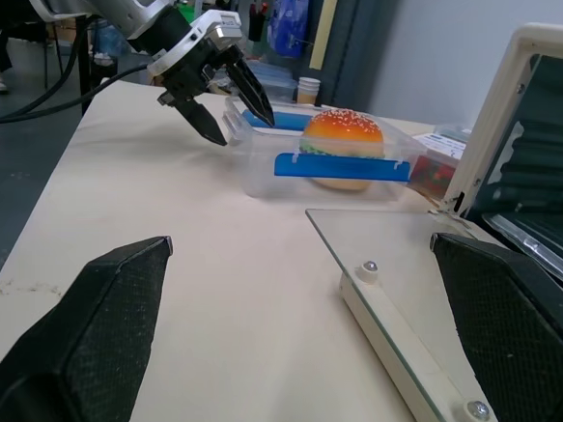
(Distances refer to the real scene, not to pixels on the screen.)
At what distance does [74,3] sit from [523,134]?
405 millimetres

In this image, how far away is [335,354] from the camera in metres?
0.213

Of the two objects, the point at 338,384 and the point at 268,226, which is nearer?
the point at 338,384

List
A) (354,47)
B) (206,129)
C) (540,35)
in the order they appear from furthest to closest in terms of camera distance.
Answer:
(354,47) → (206,129) → (540,35)

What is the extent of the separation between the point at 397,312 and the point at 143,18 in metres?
0.314

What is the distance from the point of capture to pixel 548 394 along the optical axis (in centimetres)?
5.9

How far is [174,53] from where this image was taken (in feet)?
1.133

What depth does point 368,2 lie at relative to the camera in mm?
978

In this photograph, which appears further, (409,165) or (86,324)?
(409,165)

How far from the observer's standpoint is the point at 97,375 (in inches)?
2.44

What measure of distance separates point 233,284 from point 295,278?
4.5 cm

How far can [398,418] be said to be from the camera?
0.597 feet

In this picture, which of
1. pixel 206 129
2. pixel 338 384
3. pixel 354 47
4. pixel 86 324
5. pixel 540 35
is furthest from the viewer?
pixel 354 47

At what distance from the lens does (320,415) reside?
17.9 centimetres

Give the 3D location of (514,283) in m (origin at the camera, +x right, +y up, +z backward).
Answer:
(0.043, -0.013, -0.069)

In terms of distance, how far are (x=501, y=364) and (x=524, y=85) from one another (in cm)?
30.8

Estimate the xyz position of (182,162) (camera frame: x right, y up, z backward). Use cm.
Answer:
(-11.1, 5.4, -42.9)

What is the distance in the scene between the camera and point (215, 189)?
38.5 cm

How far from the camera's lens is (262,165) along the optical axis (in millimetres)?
352

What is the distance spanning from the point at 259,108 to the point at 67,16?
0.609 feet

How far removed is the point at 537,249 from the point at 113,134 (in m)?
0.460

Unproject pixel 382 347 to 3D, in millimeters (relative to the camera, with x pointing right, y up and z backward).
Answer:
(57, -77, -211)

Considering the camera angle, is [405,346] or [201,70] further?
[201,70]
